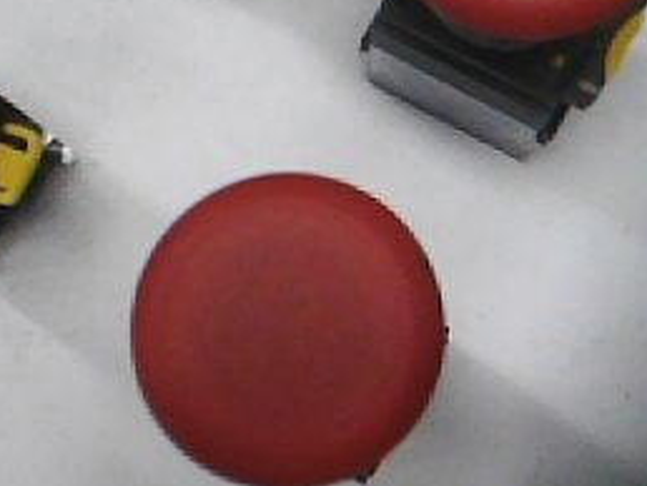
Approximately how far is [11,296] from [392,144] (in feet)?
0.248

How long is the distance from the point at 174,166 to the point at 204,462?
0.298 ft

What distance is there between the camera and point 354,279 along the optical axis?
0.483ft

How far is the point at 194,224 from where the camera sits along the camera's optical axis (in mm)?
150

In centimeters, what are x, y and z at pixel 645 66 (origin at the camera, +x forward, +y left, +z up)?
(22.7, -5.9, 3.3)

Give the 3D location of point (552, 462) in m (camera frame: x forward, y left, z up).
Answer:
(0.216, -0.040, -0.038)

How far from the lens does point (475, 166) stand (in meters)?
0.225

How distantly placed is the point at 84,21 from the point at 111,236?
0.139ft

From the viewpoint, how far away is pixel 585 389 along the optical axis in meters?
0.218

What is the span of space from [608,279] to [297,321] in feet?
0.301

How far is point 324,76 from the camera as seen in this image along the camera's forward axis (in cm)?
22.9

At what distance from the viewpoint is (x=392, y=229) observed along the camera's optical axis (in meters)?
0.149

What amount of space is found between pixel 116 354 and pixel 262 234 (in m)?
0.083

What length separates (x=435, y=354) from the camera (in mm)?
148

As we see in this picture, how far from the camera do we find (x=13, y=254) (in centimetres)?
22.6

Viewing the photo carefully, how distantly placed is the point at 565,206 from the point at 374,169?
0.035m

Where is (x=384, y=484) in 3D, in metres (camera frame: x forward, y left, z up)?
(0.217, -0.011, -0.042)

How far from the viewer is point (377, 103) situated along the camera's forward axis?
0.748 ft
